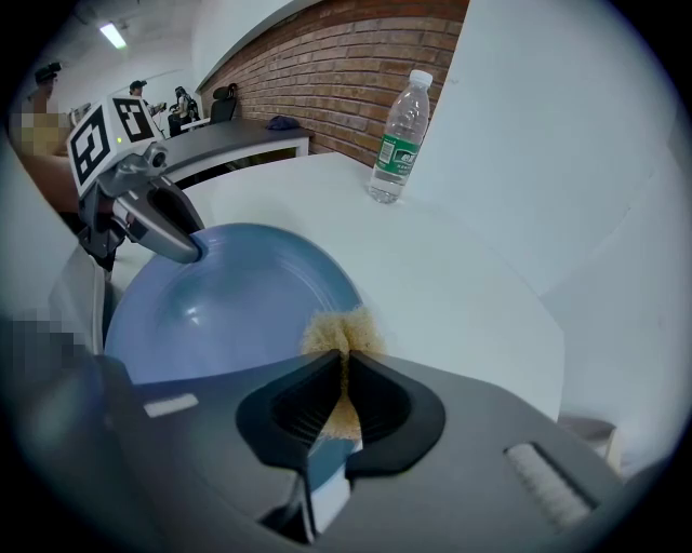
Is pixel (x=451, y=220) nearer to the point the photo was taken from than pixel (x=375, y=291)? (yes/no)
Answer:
No
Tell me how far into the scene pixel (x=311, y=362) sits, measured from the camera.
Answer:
That's 0.09 m.
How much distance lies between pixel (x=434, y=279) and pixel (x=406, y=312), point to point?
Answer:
Looks like 0.07 m.
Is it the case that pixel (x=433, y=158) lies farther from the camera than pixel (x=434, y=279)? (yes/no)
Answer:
Yes
